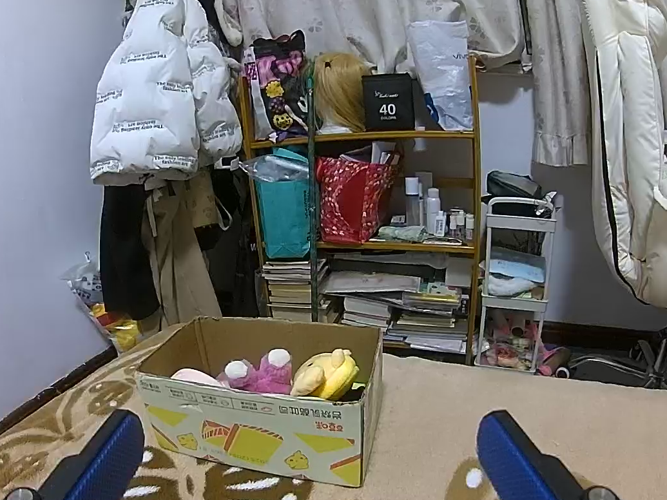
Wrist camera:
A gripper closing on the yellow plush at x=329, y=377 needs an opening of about 5.1 cm.
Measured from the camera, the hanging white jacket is 89.3 cm away.
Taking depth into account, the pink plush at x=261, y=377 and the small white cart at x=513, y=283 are 89.4 cm apart.
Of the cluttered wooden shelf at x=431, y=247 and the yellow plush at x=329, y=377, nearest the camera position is the yellow plush.
